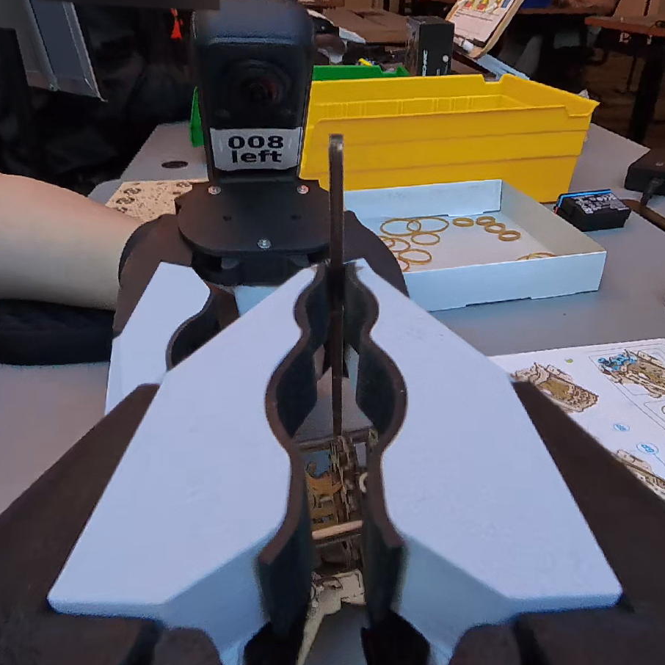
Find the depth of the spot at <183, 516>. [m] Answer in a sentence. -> In camera coordinates, the spot at <183, 516> has a depth of 0.075 metres.
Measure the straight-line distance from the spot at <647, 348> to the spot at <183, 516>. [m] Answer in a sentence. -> Taking depth into account, the spot at <647, 348> and the spot at <183, 516> are 0.383 metres apart.
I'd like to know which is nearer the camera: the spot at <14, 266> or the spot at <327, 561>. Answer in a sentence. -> In the comparison between the spot at <14, 266> and the spot at <327, 561>, the closer to the camera is the spot at <327, 561>.
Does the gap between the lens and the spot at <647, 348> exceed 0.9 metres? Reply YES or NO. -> NO
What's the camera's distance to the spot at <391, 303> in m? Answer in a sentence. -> In this image, the depth of the spot at <391, 303> is roughly 0.116 metres.
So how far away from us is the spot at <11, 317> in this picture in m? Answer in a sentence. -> The estimated depth of the spot at <11, 317> from the camera is 0.402 metres.
